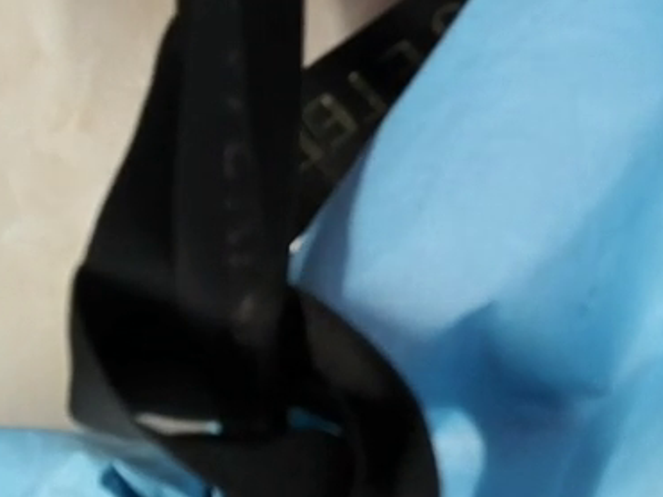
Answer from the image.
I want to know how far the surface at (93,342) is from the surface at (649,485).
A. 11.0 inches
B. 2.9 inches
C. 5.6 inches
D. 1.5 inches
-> B
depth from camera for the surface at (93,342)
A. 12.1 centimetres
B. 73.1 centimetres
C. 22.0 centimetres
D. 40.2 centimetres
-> A
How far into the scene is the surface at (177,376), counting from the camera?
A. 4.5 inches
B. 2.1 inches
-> A
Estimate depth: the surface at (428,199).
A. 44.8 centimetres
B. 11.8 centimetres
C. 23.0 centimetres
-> B
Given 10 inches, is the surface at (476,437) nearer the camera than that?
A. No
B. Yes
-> B
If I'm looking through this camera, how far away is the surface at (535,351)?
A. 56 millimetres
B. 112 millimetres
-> B
